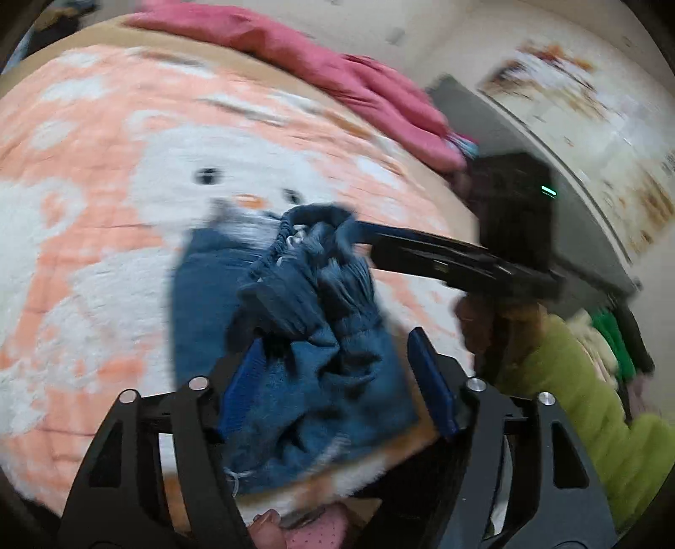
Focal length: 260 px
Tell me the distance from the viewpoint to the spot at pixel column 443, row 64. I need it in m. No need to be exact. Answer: 1.79 m
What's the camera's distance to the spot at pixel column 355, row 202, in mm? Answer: 416 mm
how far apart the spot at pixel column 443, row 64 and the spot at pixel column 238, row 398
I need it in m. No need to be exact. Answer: 2.87 m
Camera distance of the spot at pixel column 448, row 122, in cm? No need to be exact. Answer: 164 cm
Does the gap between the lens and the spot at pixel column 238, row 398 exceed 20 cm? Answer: No
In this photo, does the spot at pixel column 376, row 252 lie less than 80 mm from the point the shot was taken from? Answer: No
